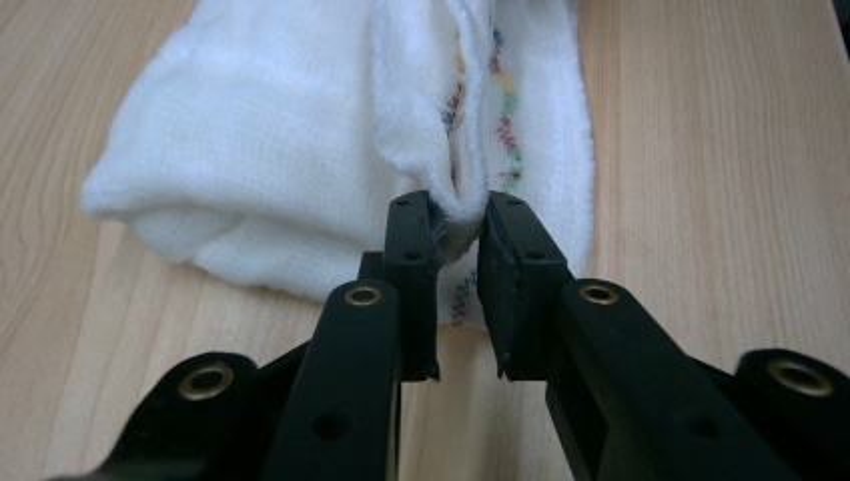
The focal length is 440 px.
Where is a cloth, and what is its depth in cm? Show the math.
Pixel: (311, 107)
Opposite edges: (99, 162), (592, 162)
Apparent span = 592 - 99 = 493 px
Real span ≈ 13.2 cm
Depth = focal length · real span / apparent span = 440 · 13.2 / 493 = 11.8 cm
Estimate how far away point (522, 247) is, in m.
0.081
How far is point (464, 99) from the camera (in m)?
0.112
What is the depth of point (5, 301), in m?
0.134
